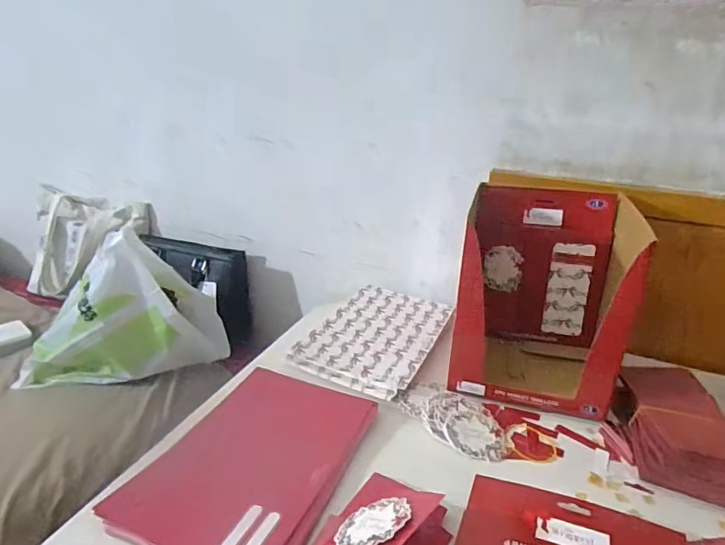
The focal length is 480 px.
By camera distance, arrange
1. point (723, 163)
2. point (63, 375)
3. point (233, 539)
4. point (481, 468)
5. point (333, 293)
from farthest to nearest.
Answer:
point (333, 293) > point (63, 375) > point (723, 163) > point (481, 468) > point (233, 539)

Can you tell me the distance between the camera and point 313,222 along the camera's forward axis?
98.9 centimetres

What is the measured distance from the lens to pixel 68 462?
2.158 ft

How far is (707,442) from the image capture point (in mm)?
518

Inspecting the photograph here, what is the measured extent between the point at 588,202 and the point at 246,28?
0.663 m

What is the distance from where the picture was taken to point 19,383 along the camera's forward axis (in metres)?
0.817

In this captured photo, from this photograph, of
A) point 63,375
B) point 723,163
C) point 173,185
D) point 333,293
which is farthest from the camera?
point 173,185

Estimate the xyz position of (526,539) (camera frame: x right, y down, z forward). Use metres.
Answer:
(0.149, 0.242, 0.429)

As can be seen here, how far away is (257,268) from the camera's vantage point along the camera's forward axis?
1.028m

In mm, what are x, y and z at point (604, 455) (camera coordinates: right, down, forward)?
(283, 214, 552)

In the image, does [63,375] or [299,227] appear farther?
[299,227]

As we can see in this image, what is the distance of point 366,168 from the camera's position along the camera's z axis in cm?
91.0

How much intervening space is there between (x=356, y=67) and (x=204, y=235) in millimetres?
489

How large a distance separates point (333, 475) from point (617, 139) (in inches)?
25.04

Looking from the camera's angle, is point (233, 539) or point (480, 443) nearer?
point (233, 539)

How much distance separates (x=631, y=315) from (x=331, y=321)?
0.427 m

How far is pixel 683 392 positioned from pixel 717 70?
1.450 ft

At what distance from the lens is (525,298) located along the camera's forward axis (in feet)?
2.467

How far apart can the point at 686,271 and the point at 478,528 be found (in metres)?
0.545

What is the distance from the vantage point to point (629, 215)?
0.685 meters

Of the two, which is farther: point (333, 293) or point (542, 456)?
point (333, 293)

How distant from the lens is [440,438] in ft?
1.826

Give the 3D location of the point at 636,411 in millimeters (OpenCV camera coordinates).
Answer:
(335, 170, 578)
